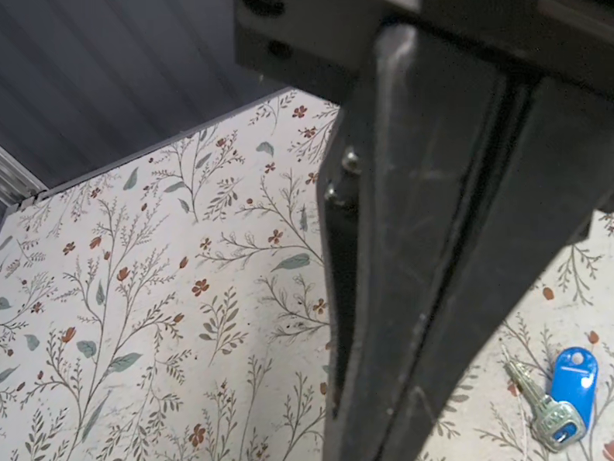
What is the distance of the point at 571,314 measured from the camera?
0.311 metres

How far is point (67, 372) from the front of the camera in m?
0.470

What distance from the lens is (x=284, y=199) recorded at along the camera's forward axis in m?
0.479

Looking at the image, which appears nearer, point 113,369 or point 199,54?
point 113,369

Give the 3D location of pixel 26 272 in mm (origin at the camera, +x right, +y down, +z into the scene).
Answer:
(-320, 47, 594)

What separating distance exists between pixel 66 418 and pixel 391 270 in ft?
1.445

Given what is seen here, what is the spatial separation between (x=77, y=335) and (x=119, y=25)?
32.1 cm

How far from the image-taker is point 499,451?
0.930ft

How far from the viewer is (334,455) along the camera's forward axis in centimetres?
9.6

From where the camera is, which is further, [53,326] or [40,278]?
[40,278]

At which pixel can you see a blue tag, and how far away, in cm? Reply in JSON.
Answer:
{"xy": [565, 396], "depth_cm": 27.6}

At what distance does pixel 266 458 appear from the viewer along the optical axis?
34.0 centimetres

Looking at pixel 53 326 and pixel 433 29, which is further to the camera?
pixel 53 326

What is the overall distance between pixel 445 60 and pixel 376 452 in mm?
64

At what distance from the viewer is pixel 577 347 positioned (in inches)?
11.75

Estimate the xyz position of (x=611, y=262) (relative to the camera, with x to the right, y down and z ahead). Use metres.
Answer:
(0.186, 0.020, 0.319)

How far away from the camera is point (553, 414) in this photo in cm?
27.6

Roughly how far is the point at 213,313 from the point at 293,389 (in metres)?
0.109
